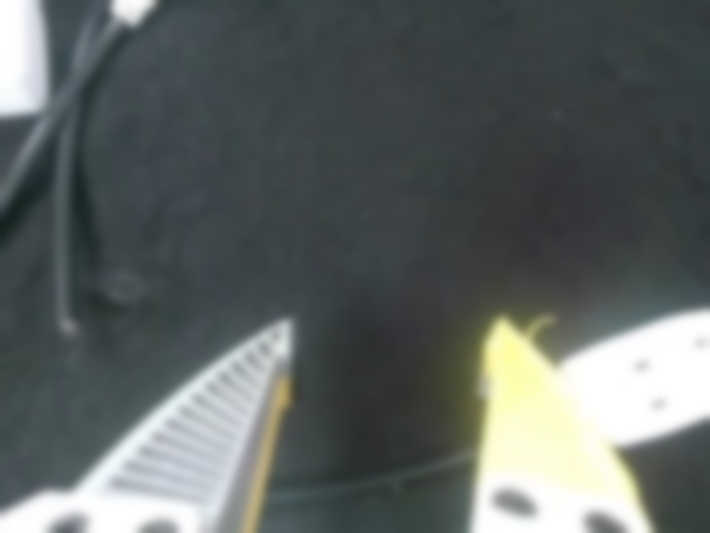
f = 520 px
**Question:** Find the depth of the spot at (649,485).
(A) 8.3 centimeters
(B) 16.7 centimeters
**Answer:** (B)

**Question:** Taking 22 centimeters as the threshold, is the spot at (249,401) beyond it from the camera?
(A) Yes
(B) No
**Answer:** (B)

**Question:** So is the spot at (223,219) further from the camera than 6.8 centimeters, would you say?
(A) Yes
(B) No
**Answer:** (A)

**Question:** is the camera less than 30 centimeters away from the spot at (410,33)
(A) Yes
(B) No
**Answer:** (A)

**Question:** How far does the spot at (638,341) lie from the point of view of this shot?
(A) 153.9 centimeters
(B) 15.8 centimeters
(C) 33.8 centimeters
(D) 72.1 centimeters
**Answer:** (B)

